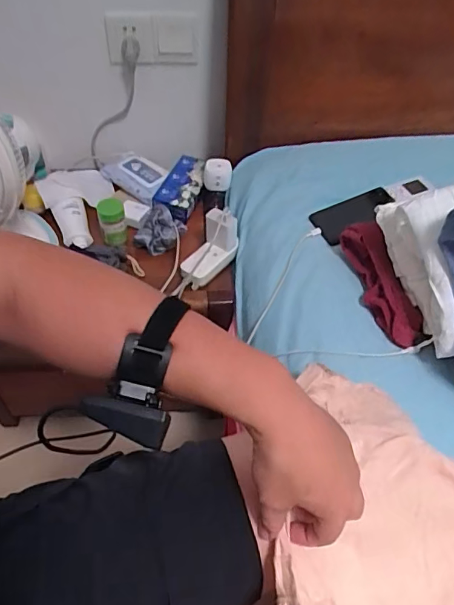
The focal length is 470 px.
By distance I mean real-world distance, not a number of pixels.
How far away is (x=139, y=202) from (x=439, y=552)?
0.757m

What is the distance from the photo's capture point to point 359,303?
0.712 meters

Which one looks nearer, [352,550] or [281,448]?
[281,448]

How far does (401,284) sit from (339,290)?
9.1 cm

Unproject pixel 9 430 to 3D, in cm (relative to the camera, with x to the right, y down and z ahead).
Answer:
(-50.0, 29.5, 109.2)

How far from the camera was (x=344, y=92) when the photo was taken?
2.867ft

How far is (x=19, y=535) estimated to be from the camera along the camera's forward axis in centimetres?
39.7

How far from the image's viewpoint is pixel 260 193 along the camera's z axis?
2.883ft

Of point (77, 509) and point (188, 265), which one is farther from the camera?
point (188, 265)

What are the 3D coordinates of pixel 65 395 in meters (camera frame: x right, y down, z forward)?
(-0.337, 0.194, 0.992)

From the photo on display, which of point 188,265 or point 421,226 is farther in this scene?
point 188,265

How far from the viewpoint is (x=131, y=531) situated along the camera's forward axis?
41.4 cm

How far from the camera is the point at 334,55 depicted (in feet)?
2.728

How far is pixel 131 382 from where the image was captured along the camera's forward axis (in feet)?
1.180

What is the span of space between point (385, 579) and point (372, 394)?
0.640 feet

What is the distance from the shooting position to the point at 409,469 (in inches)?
18.56

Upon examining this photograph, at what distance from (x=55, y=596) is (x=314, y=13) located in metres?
0.899

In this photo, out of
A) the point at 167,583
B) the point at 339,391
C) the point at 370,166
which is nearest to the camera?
the point at 167,583

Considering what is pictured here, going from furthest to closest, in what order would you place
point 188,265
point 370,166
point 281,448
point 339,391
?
1. point 370,166
2. point 188,265
3. point 339,391
4. point 281,448

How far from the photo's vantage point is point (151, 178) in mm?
954

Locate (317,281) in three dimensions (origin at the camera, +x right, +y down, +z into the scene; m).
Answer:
(0.144, -0.034, 0.754)

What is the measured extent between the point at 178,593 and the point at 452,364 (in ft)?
1.461

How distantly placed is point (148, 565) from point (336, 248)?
0.563m
